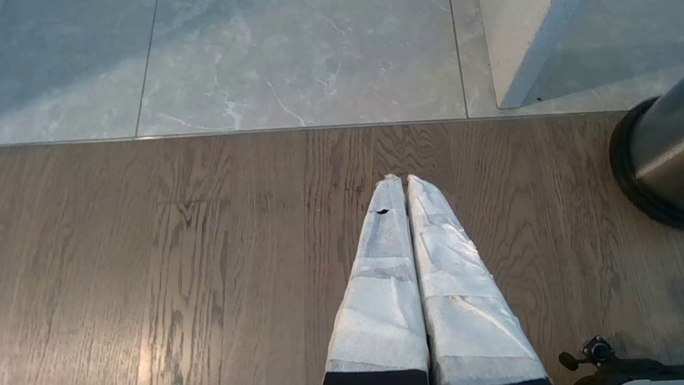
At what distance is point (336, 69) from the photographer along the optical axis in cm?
82.1

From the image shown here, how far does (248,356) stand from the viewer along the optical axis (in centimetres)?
63.2

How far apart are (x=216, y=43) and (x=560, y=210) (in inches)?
28.64

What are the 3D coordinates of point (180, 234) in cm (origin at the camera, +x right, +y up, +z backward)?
(-27.2, -7.1, -71.4)

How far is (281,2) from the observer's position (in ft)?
2.935

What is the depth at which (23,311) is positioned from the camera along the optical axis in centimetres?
68.7

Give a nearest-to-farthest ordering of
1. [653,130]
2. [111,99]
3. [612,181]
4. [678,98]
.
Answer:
[678,98]
[653,130]
[612,181]
[111,99]

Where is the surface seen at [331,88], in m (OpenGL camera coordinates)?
(-0.020, 0.197, -0.805)

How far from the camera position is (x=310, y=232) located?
2.297ft

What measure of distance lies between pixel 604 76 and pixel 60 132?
3.386 ft

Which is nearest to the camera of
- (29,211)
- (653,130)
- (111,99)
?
(653,130)

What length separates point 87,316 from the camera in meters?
0.676

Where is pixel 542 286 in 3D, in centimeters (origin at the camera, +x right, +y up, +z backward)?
(32.1, -15.0, -63.9)

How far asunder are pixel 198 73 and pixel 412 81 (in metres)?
0.416

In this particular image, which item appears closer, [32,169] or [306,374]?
[306,374]

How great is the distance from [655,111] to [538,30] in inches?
8.86

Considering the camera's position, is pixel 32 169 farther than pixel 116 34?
No

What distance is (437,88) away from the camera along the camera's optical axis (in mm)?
788

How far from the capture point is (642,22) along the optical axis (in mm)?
806

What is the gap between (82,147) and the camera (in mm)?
793

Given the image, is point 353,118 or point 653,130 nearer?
point 653,130

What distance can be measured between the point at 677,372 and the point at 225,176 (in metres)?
0.680

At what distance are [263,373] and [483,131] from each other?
1.807 feet
